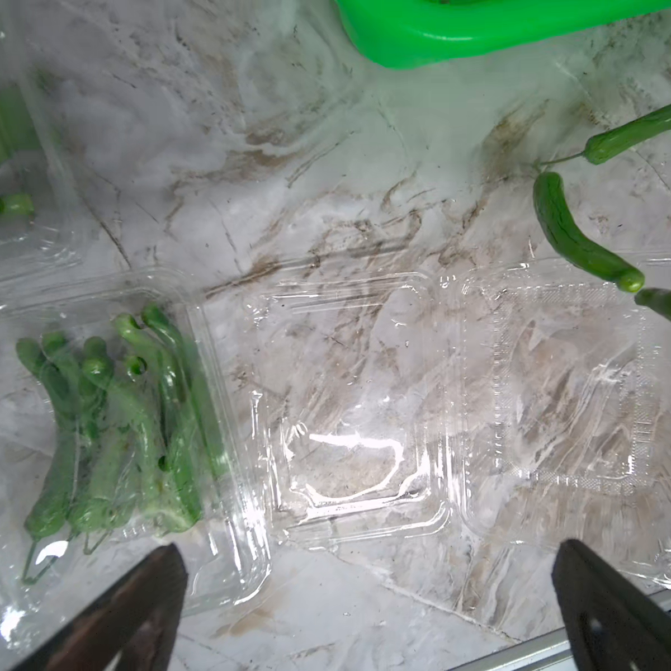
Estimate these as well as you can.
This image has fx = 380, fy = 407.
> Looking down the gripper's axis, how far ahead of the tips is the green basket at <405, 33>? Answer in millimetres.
128 millimetres
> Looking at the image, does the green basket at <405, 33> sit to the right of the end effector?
yes
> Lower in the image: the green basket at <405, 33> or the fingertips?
the fingertips
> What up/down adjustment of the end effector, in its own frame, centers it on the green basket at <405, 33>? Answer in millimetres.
125 millimetres up
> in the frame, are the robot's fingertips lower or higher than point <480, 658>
higher
